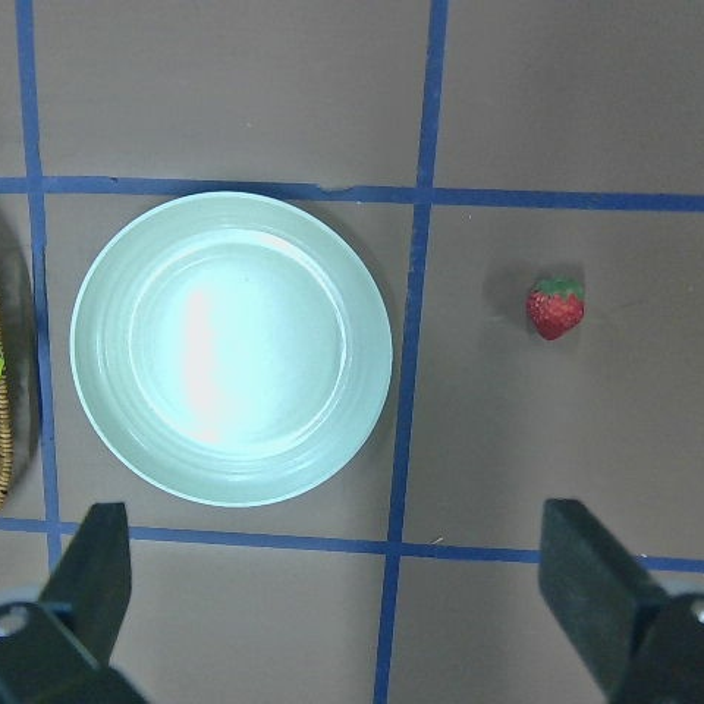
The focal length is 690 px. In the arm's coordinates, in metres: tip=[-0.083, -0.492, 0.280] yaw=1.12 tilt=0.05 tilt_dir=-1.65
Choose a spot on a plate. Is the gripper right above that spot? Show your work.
Plate: at (232, 348)
Going straight down, the gripper lands at: (335, 314)
Gap right in the image ≈ -0.065 m
Gap up in the image ≈ -0.022 m
Image right, in the arm's axes = (cos(yaw), sin(yaw)) = (cos(1.12), sin(1.12)) = (0.436, 0.900)
Image up, in the arm's axes = (-sin(yaw), cos(yaw)) = (-0.900, 0.436)
Move = gap right × image right + gap up × image up = -0.065 × (0.436, 0.900) + (-0.022) × (-0.900, 0.436) = (-0.009, -0.068) m
Target = tip + move = (-0.083, -0.492) + (-0.009, -0.068) = (-0.092, -0.560) m
Distance to move = √((-0.009)² + (-0.068)²) = 0.069 m
Lined up (within 0.02 m)? 0.069 ≥ 0.02, so no
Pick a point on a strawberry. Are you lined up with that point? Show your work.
Strawberry: at (555, 299)
Going straight down, the gripper lands at: (335, 314)
Gap right in the image ≈ 0.127 m
Gap up in the image ≈ 0.010 m
Image right, in the arm's axes = (cos(yaw), sin(yaw)) = (cos(1.12), sin(1.12)) = (0.436, 0.900)
Image up, in the arm's axes = (-sin(yaw), cos(yaw)) = (-0.900, 0.436)
Move = gap right × image right + gap up × image up = 0.127 × (0.436, 0.900) + 0.010 × (-0.900, 0.436) = (0.046, 0.119) m
Target = tip + move = (-0.083, -0.492) + (0.046, 0.119) = (-0.037, -0.373) m
Distance to move = √(0.046² + 0.119²) = 0.128 m
Lined up (within 0.02 m)? 0.128 ≥ 0.02, so no
